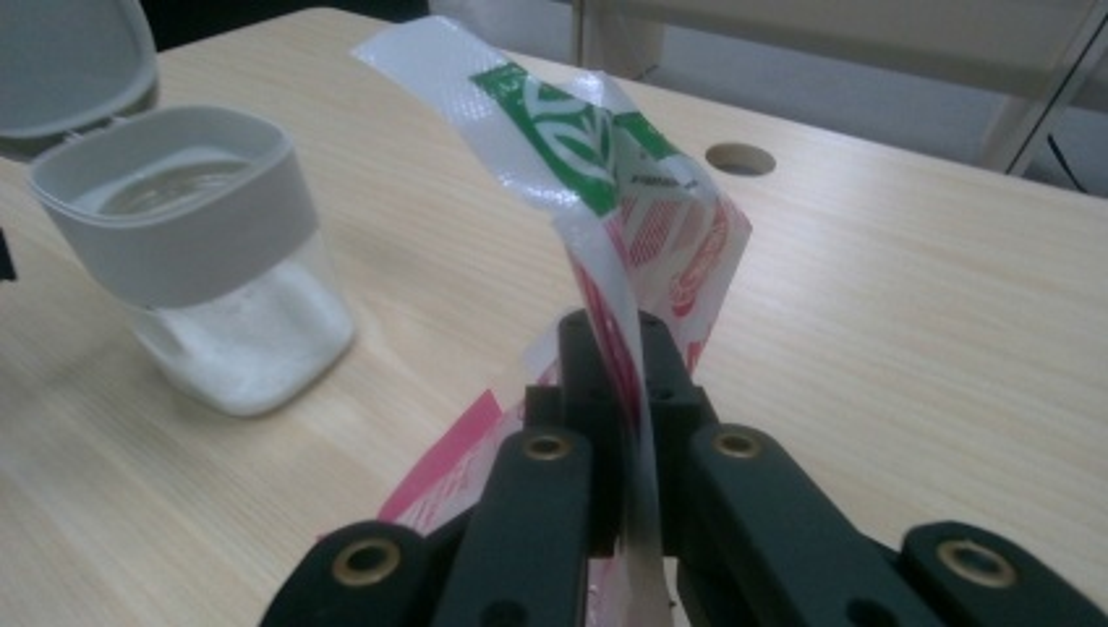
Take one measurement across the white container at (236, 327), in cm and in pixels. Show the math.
True size ≈ 12.2 cm
Edges: (129, 120), (311, 379)
Apparent size = √((311 - 129)² + (379 - 120)²) = 317 px
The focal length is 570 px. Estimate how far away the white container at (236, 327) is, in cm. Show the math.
Distance from the camera = focal length × true size / apparent size = 570 × 12.2 / 317 = 21.9 cm
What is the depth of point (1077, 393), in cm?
25.5
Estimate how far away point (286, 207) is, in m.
0.21
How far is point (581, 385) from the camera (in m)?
0.08
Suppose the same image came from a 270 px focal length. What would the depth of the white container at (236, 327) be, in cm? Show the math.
Distance from the camera = focal length × true size / apparent size = 270 × 12.2 / 317 = 10.4 cm
